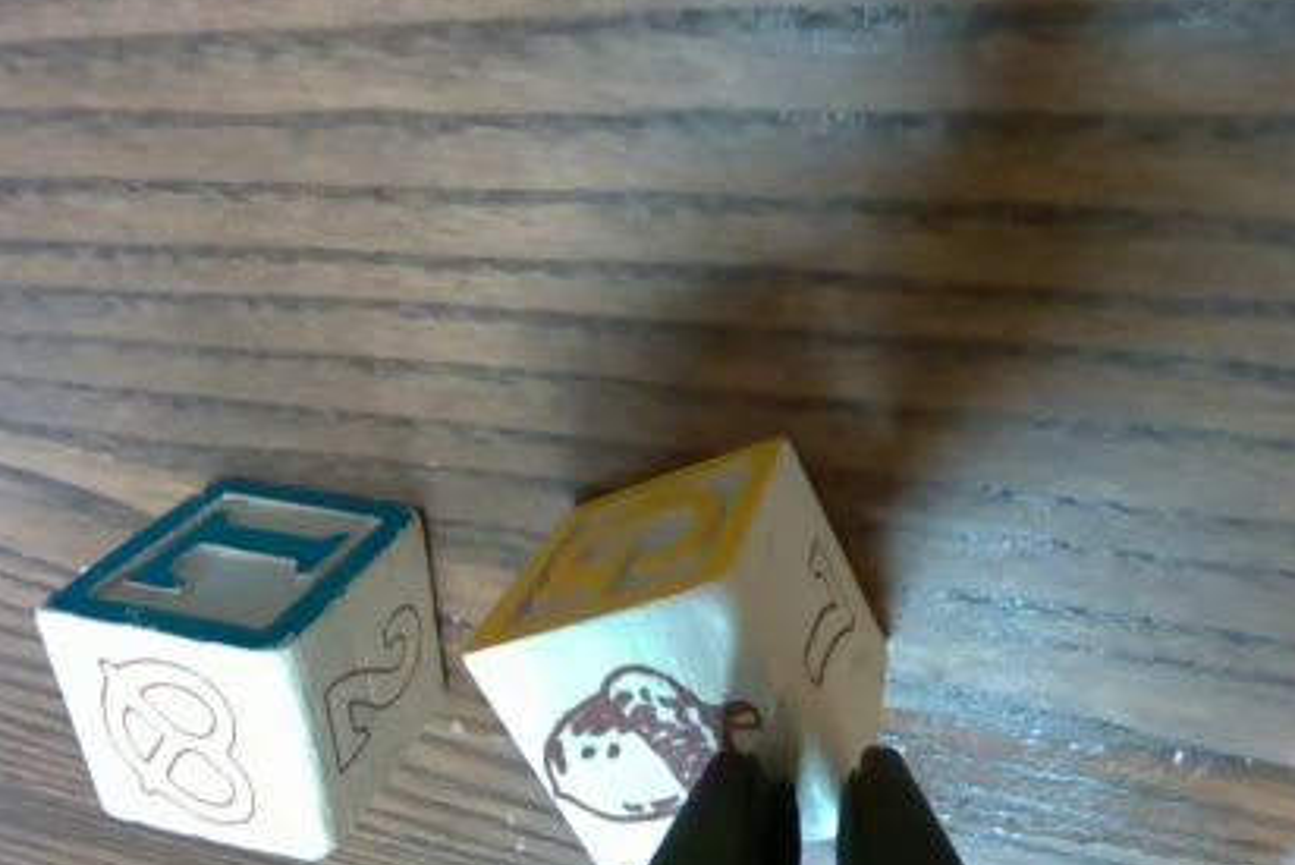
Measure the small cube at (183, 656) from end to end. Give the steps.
True span ≈ 4.4 cm
Edges: (42, 637), (437, 692)
Span in pixels = √((437 - 42)² + (692 - 637)²) = 399 px
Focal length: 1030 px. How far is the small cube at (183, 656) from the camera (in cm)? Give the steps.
Distance from the camera = focal length · true span / span in pixels = 1030 · 4.4 / 399 = 11.4 cm
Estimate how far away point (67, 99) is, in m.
0.114
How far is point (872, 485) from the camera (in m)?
0.114
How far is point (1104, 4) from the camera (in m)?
0.089
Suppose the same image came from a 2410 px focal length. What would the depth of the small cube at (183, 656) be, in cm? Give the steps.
Distance from the camera = focal length · true span / span in pixels = 2410 · 4.4 / 399 = 26.6 cm
